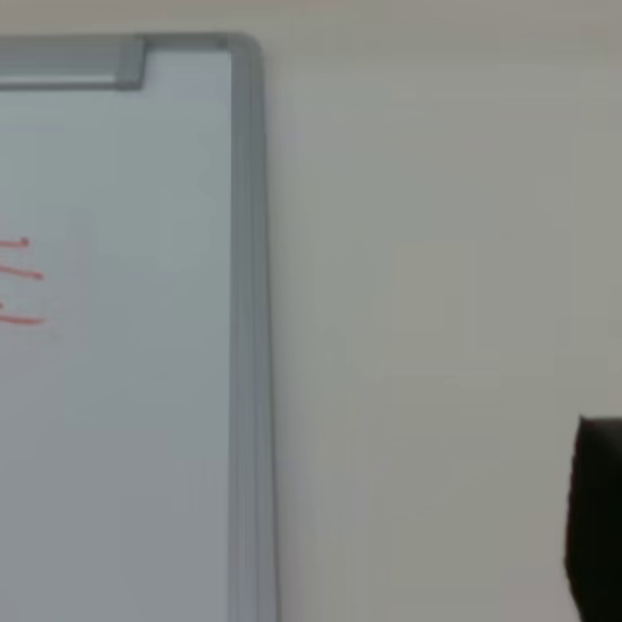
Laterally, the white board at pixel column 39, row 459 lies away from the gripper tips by 5 cm to the left.
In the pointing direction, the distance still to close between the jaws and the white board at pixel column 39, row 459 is 25 cm.
